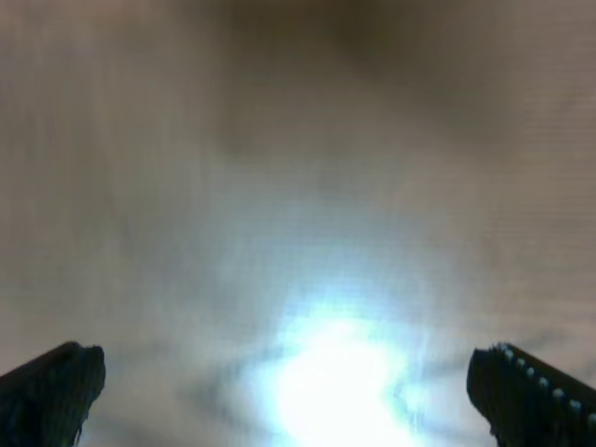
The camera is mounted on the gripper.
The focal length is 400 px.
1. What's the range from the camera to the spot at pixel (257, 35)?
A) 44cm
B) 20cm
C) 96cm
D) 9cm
B
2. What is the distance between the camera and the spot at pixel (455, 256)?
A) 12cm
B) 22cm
B
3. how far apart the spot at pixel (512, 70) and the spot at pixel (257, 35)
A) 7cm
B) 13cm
B
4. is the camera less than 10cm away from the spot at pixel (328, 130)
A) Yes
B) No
B
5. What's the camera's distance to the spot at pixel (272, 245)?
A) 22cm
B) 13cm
A
